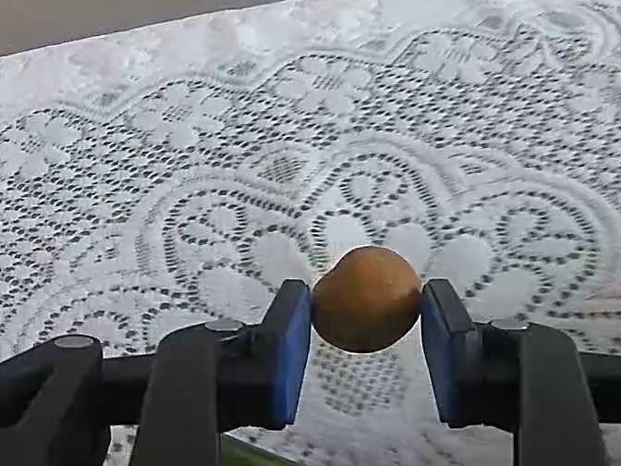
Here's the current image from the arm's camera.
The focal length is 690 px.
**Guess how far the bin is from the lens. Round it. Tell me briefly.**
I can't see the bin here.

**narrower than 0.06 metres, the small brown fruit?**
yes

